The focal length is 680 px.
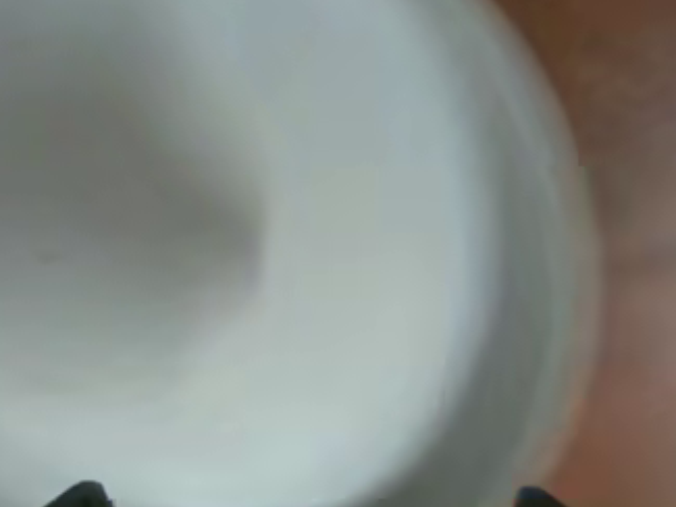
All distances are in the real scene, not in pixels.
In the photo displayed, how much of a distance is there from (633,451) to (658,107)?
8.6 centimetres

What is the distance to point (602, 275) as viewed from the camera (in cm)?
16.2

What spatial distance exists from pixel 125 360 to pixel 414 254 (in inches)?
3.18

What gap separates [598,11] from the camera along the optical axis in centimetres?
14.7

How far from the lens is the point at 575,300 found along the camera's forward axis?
0.538 ft

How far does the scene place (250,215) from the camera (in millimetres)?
161

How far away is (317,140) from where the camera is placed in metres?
0.154

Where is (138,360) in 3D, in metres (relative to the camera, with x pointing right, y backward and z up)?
(-0.053, -0.175, -0.028)

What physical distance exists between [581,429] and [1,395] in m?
0.155

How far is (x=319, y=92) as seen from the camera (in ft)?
0.496

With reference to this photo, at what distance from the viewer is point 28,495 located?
0.193m

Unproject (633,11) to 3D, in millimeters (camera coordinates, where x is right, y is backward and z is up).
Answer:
(62, -146, 51)

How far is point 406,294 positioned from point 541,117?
50 mm

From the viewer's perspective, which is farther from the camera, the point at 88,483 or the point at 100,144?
the point at 88,483

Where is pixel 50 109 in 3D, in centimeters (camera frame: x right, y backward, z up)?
(-7.0, -16.1, 3.5)

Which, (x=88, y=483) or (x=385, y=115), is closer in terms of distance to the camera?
(x=385, y=115)

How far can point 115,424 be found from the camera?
18.1 cm

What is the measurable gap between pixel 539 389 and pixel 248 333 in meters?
0.075

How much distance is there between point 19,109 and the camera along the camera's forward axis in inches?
6.37

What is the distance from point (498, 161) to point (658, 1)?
0.149 feet

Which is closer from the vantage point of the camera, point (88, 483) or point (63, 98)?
point (63, 98)
